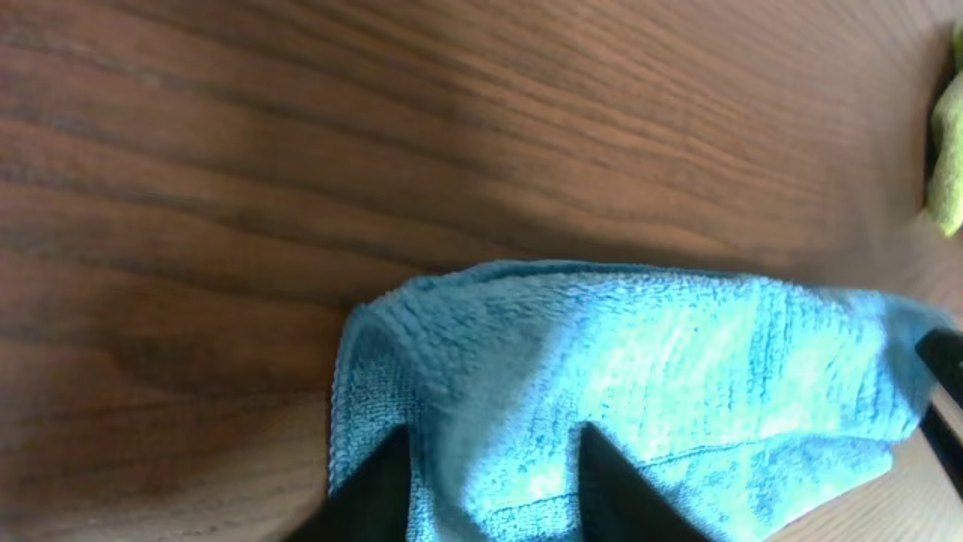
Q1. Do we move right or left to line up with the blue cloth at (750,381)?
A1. right

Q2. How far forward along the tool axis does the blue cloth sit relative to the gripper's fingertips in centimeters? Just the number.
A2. 8.0

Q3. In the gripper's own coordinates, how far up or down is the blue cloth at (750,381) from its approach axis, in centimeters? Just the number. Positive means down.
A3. 4.9

